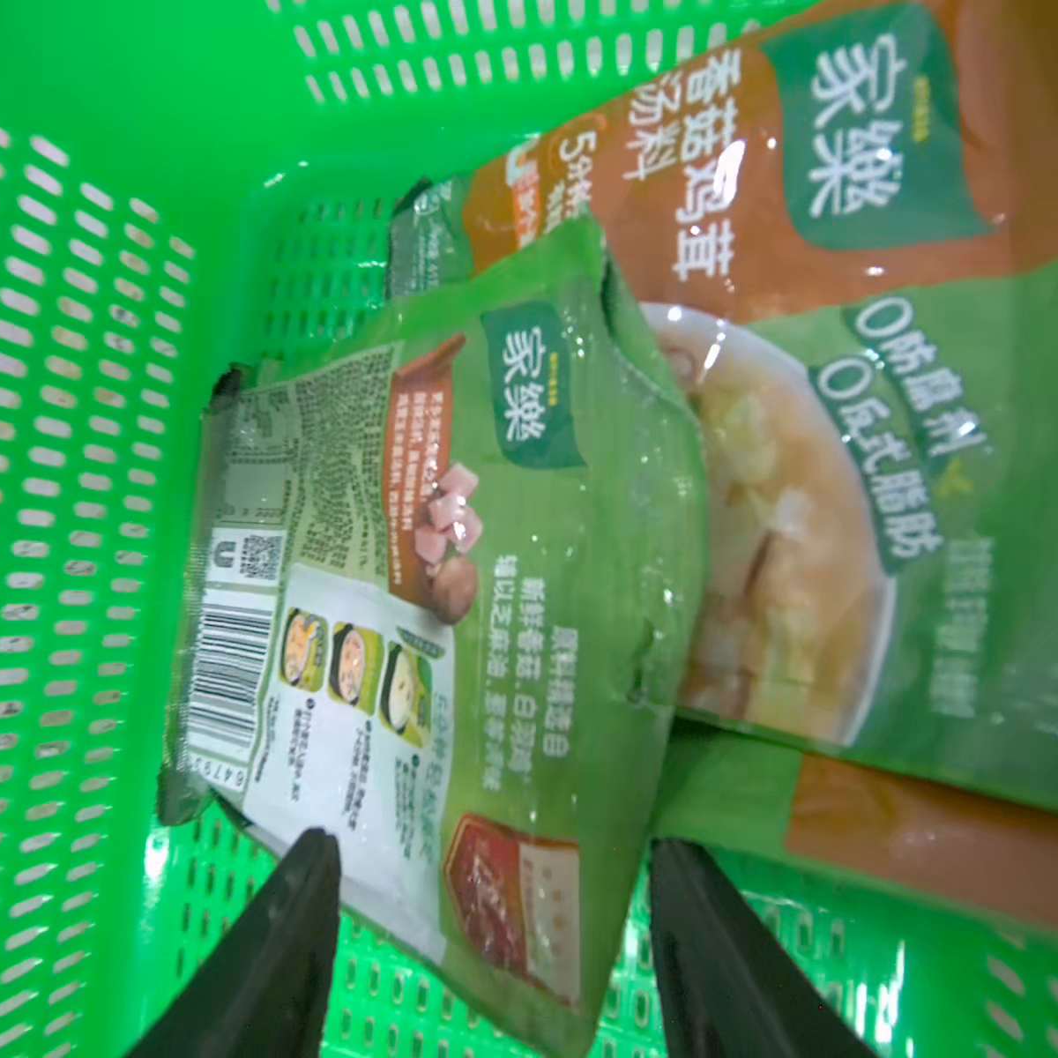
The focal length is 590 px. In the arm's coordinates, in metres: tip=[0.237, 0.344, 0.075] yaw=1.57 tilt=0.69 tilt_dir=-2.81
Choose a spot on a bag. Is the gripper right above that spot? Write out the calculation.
Bag: at (913, 236)
Spot straight below the gripper: (494, 848)
Error right in the picture ≈ 0.067 m
Error up in the picture ≈ 0.090 m
Picture right, in the arm's axes = (cos(yaw), sin(yaw)) = (cos(1.57), sin(1.57)) = (0.001, 1.000)
Picture up, in the arm's axes = (-sin(yaw), cos(yaw)) = (-1.000, 0.001)
Move = error right * picture right + error up * picture up = 0.067 * (0.001, 1.000) + 0.090 * (-1.000, 0.001) = (-0.090, 0.067) m
New position = tip + move = (0.237, 0.344) + (-0.090, 0.067) = (0.147, 0.411) m
Distance to move = sqrt((-0.090)^2 + 0.067^2) = 0.112 m
Lined up (within 0.02 m)? 0.112 >= 0.02, so no
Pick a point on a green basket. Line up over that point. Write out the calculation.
Green basket: at (26, 207)
Spot straight below the gripper: (494, 848)
Error right in the picture ≈ -0.114 m
Error up in the picture ≈ 0.125 m
Picture right, in the arm's axes = (cos(yaw), sin(yaw)) = (cos(1.57), sin(1.57)) = (0.001, 1.000)
Picture up, in the arm's axes = (-sin(yaw), cos(yaw)) = (-1.000, 0.001)
Move = error right * picture right + error up * picture up = -0.114 * (0.001, 1.000) + 0.125 * (-1.000, 0.001) = (-0.125, -0.114) m
New position = tip + move = (0.237, 0.344) + (-0.125, -0.114) = (0.112, 0.230) m
Distance to move = sqrt((-0.125)^2 + (-0.114)^2) = 0.169 m
Lined up already (within 0.02 m)? 0.169 >= 0.02, so no
